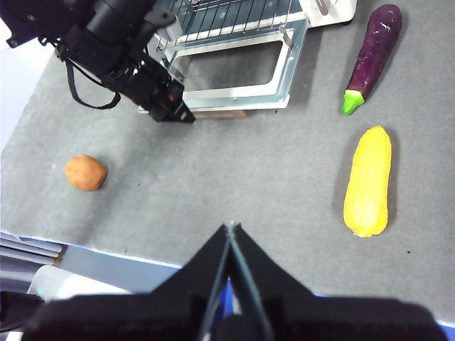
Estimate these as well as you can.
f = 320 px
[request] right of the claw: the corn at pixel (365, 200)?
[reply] yes
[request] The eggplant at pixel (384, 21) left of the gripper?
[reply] no
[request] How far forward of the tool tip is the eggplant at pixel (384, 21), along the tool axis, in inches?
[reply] 14 in more.
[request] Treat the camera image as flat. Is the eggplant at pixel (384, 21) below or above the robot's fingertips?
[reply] The eggplant at pixel (384, 21) appears above the robot's fingertips in the camera image.
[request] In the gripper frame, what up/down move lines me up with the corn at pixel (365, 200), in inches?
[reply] Shift 3 in down.
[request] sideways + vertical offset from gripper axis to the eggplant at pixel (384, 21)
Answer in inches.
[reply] It's 8 in right and 4 in up.
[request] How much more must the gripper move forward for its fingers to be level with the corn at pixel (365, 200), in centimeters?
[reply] Close to 20 cm.
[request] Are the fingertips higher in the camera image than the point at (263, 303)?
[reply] Yes.
